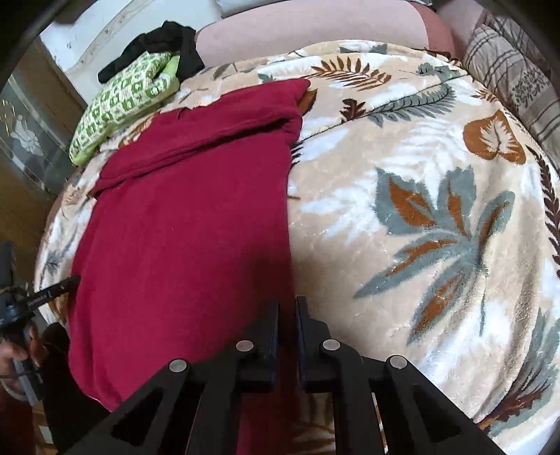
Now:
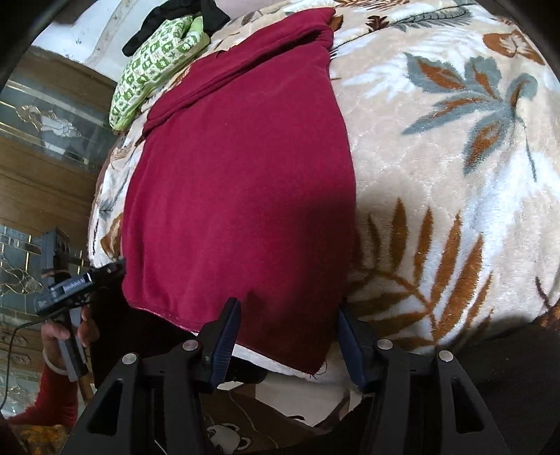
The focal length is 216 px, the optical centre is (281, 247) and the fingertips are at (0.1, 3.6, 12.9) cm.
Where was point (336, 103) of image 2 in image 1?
[288, 240]
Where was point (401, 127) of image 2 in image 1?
[353, 287]
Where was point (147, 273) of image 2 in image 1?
[97, 371]
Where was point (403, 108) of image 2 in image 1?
[360, 258]
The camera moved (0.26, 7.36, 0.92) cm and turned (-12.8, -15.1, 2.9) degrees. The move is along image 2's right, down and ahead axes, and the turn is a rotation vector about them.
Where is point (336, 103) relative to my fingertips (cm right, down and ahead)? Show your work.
Match in image 1: (288, 240)
Lens distortion: too large to triangulate
Depth by eye: about 13.8 cm
Right of the camera: about 4.3 cm
Down from the camera: about -11.3 cm
Offset = (right, down, depth) - fingertips = (4.3, -11.3, 13.8) - (0.1, 3.6, 12.9) = (4.2, -14.9, 0.9) cm
Between the fingers? no
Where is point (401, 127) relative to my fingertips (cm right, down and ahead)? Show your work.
Match in image 1: (353, 287)
Lens distortion: too large to triangulate
Depth by eye: about 11.0 cm
Right of the camera: about 7.9 cm
Down from the camera: about -7.9 cm
Offset = (right, down, depth) - fingertips = (7.9, -7.9, 11.0) - (0.1, 3.6, 12.9) = (7.8, -11.5, -1.9) cm
Between the fingers? no
